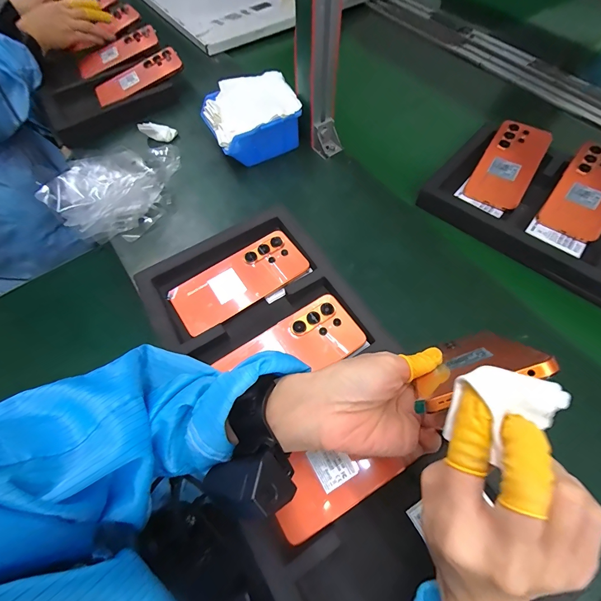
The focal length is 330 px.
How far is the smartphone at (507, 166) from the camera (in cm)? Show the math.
Opposite edges: (528, 125), (486, 205)
True span across the line of sight ≈ 13.9 cm
Span in the image = √((528 − 486)² + (205 − 125)²) = 90 px
Depth = focal length × true span ÷ span in the image = 330 × 13.9 ÷ 90 = 51.0 cm
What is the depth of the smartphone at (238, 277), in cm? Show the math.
Opposite edges: (178, 316), (298, 248)
True span across the line of sight ≈ 17.7 cm
Span in the image = √((298 − 178)² + (316 − 248)²) = 138 px
Depth = focal length × true span ÷ span in the image = 330 × 17.7 ÷ 138 = 42.3 cm
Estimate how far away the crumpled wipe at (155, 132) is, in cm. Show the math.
Opposite edges: (137, 126), (178, 134)
True span across the line of sight ≈ 7.6 cm
Span in the image = √((178 − 137)² + (134 − 126)²) = 42 px
Depth = focal length × true span ÷ span in the image = 330 × 7.6 ÷ 42 = 59.7 cm
